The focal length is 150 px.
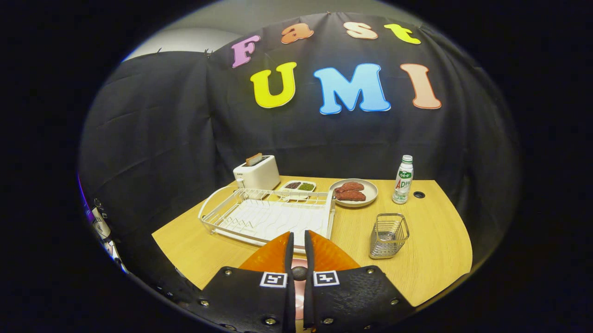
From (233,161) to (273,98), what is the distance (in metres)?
0.585

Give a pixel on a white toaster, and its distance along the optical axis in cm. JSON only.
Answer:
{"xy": [256, 174], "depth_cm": 63.0}

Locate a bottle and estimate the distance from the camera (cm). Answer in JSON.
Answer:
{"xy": [403, 180], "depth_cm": 44.1}

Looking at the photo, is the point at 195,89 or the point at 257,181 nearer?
the point at 257,181

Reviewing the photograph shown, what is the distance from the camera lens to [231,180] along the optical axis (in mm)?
1099

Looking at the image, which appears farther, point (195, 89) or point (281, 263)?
point (195, 89)

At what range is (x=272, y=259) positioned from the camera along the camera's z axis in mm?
88

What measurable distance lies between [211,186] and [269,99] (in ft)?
2.665

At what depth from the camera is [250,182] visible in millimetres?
616

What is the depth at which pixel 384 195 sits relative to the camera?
571mm

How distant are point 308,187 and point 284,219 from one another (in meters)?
0.262

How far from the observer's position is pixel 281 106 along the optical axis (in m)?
0.775

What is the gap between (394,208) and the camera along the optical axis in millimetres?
466

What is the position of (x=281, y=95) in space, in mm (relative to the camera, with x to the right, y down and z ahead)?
(-110, -496, 746)

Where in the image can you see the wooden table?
(431, 259)

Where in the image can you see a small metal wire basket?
[389,235]

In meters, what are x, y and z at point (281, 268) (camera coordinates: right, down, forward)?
(-0.012, 0.070, 0.078)

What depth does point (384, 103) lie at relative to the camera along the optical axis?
56.9 centimetres

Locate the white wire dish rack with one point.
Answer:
(268,213)

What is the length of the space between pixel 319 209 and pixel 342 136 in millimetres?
438

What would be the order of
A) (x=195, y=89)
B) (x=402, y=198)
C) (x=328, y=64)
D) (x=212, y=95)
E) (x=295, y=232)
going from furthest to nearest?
(x=212, y=95) > (x=195, y=89) > (x=328, y=64) > (x=402, y=198) > (x=295, y=232)

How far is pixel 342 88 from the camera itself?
0.621 m

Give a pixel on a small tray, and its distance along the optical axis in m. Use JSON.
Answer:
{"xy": [299, 187], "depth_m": 0.726}
